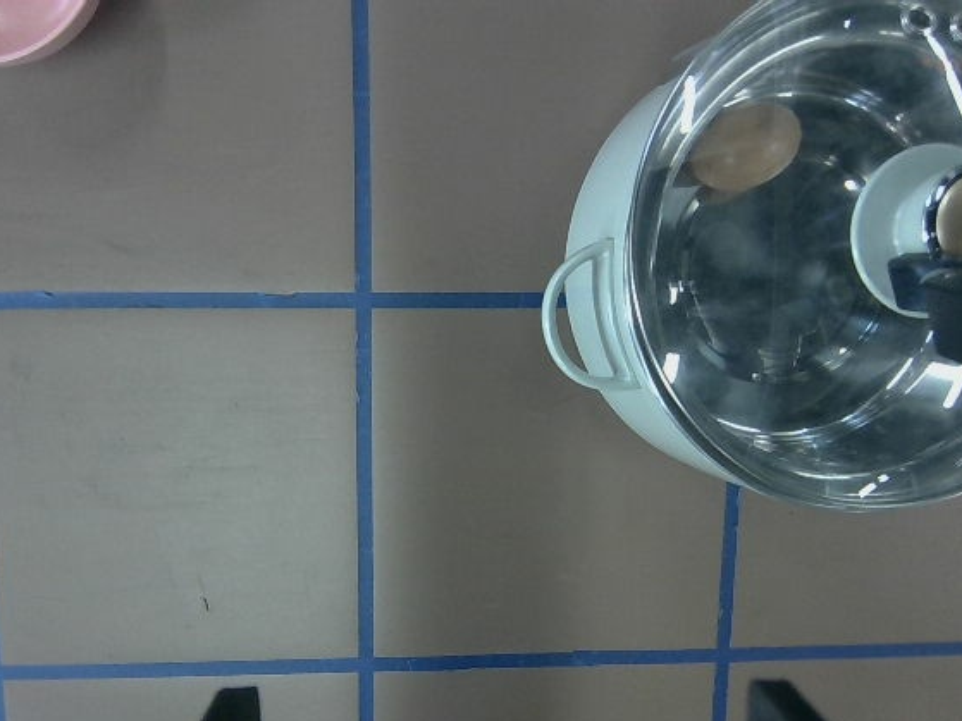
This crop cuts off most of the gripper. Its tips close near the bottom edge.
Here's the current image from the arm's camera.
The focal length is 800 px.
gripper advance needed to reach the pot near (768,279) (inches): 12
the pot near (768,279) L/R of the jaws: right
